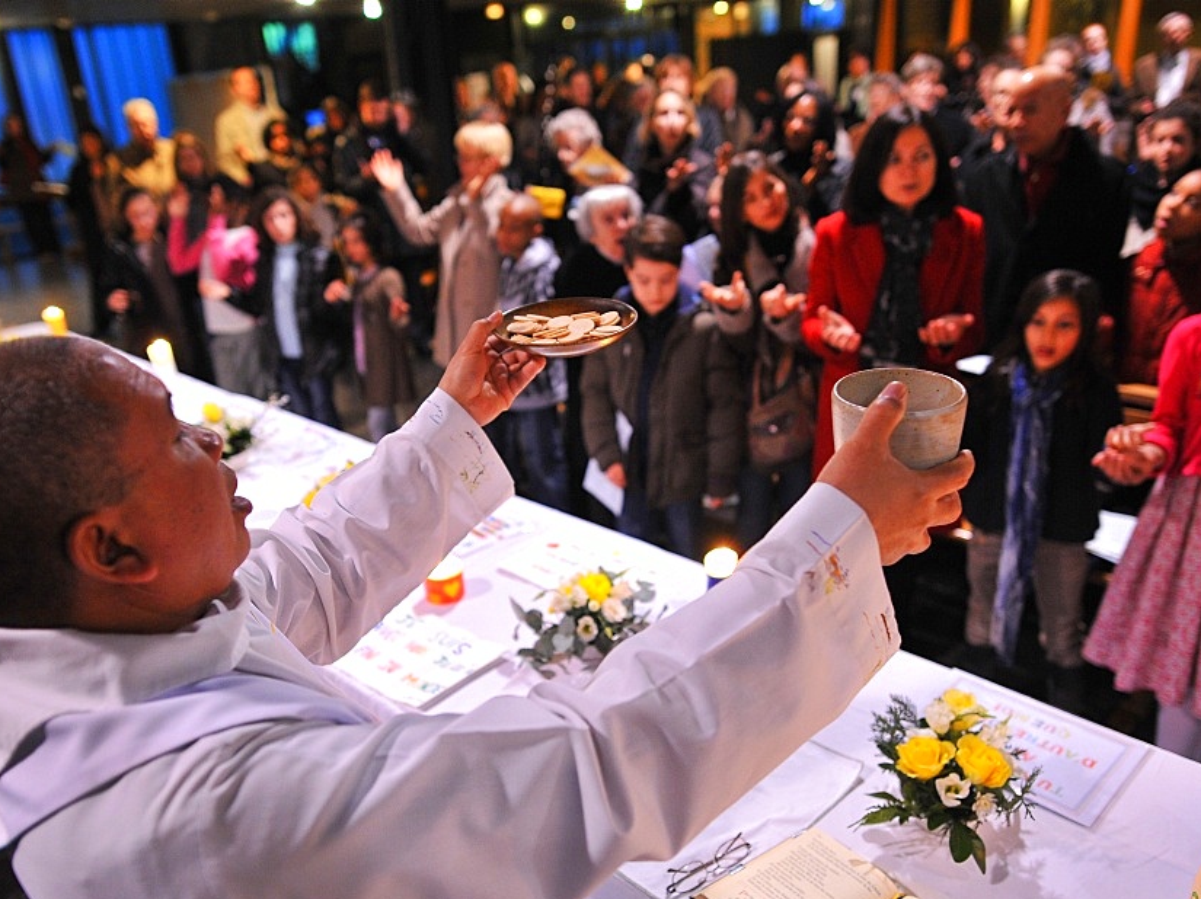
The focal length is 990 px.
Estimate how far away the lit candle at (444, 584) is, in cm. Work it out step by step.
Edge pixels: (449, 555), (449, 605)
True size: about 11.3 cm
Size in pixels = 605 - 555 = 50 px
Depth = focal length * true size / size in pixels = 990 * 11.3 / 50 = 223.7 cm
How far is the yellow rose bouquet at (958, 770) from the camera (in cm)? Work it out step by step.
Edge pixels: (872, 740), (1030, 801)
True size: about 24.8 cm
Size in pixels = sqrt((1030 - 872)^2 + (801 - 740)^2) = 169 px
Depth = focal length * true size / size in pixels = 990 * 24.8 / 169 = 145.3 cm
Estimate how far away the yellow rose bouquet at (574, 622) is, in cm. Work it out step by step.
Edge pixels: (517, 651), (655, 594)
True size: about 28.9 cm
Size in pixels = sqrt((655 - 517)^2 + (651 - 594)^2) = 149 px
Depth = focal length * true size / size in pixels = 990 * 28.9 / 149 = 192.0 cm
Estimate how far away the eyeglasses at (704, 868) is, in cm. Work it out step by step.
Edge pixels: (665, 889), (752, 844)
True size: about 14.3 cm
Size in pixels = sqrt((752 - 665)^2 + (889 - 844)^2) = 98 px
Depth = focal length * true size / size in pixels = 990 * 14.3 / 98 = 144.5 cm
